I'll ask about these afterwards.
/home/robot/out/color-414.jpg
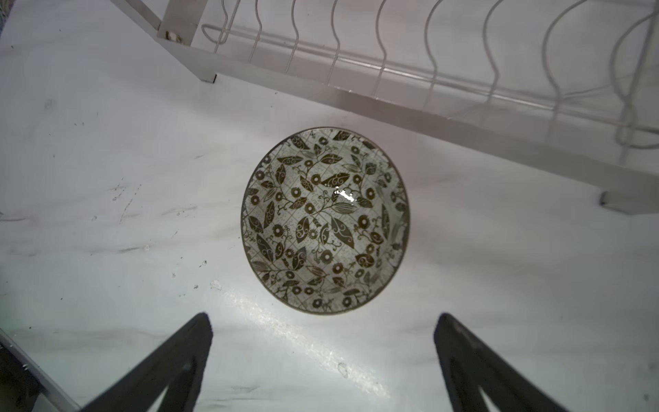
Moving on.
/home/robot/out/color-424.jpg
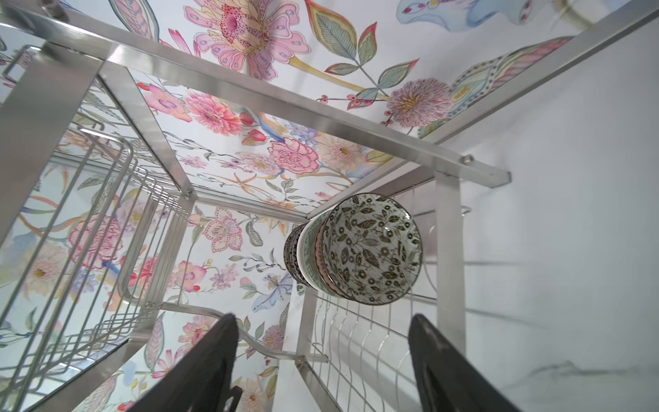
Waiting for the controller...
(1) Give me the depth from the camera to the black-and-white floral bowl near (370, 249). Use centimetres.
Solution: 30
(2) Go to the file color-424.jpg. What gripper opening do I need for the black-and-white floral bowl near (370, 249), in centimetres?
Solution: 11
